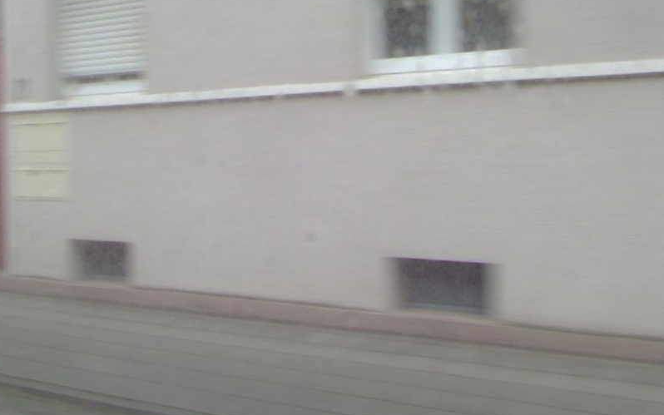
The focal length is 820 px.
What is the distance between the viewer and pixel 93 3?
764 centimetres

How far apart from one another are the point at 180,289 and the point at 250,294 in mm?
730

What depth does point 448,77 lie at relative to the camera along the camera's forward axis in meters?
5.83

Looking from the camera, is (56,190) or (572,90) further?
(56,190)

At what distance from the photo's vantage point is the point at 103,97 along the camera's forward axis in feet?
24.7

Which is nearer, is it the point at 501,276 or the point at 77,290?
the point at 501,276

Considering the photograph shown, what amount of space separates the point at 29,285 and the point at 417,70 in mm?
4416

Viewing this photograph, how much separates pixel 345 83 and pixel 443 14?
0.87m

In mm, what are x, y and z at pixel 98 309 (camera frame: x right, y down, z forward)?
(-2089, 876, 7260)

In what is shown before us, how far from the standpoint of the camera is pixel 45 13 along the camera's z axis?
7777 millimetres

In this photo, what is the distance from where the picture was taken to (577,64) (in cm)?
542

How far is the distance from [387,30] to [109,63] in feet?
8.89

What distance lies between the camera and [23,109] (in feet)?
26.1

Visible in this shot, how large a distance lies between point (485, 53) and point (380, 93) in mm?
805

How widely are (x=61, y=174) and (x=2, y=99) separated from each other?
1.31m

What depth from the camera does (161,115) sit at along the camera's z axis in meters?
7.13

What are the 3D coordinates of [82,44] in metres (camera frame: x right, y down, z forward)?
(-2.43, -1.53, 7.77)

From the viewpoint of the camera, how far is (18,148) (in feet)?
26.3

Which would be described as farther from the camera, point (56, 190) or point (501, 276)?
point (56, 190)

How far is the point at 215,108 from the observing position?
6.84 meters

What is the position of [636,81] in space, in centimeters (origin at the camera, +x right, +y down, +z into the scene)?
(192, -77, 526)
